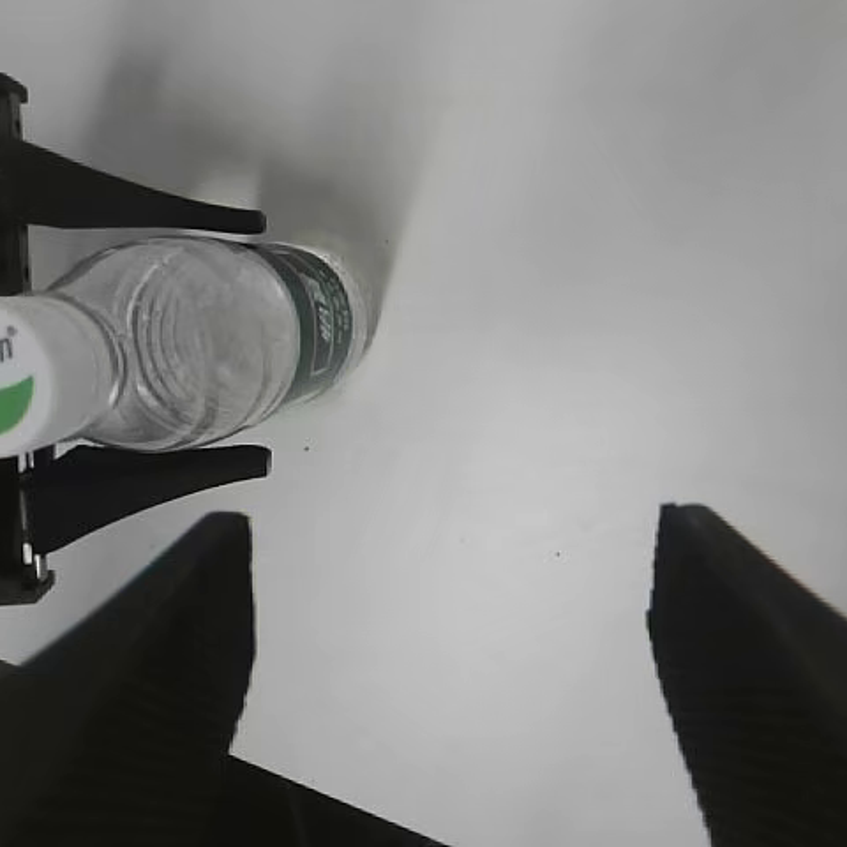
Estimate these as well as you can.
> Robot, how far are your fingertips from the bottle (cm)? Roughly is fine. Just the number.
12
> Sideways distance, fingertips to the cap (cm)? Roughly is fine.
8 to the left
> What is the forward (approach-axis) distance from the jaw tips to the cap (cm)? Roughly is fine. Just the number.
6
